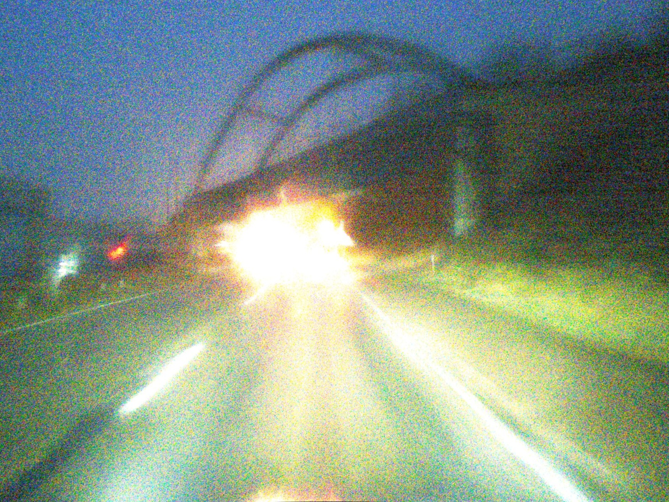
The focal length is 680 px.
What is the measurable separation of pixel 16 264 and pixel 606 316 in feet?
200

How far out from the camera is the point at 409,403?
6992 millimetres

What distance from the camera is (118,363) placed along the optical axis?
9.11 metres

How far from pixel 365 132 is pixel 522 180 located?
10028 millimetres

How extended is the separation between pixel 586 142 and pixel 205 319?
1687cm

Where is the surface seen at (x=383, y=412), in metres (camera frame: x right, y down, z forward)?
(0.47, 1.47, 6.47)

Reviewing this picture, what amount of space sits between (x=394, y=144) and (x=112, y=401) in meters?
30.3

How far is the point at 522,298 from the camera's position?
16286 mm

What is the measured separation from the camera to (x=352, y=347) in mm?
10646

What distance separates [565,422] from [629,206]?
982cm

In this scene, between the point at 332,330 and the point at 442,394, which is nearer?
the point at 442,394

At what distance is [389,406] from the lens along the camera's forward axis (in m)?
6.71

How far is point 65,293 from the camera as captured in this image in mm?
16836

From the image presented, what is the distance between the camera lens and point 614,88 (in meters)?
24.6

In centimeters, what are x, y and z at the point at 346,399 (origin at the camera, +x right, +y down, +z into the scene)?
(12, 147, 703)

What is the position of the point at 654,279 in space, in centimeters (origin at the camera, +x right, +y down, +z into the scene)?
(508, 43, 1076)

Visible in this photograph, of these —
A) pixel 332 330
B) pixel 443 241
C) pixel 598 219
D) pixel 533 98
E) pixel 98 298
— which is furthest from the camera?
pixel 443 241

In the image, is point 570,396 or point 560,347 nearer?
point 570,396

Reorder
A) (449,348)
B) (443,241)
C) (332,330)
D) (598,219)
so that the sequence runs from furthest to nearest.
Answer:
1. (443,241)
2. (598,219)
3. (332,330)
4. (449,348)

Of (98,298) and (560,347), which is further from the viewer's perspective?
(98,298)

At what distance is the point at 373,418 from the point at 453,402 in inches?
38.0

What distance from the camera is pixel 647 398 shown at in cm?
633

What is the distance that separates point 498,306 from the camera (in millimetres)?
15962
